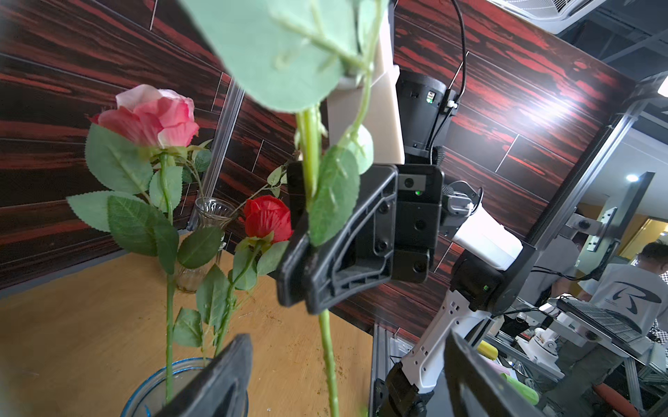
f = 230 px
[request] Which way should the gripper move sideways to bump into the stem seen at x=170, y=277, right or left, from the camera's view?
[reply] left
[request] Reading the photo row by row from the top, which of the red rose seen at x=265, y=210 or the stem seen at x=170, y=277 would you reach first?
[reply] the red rose
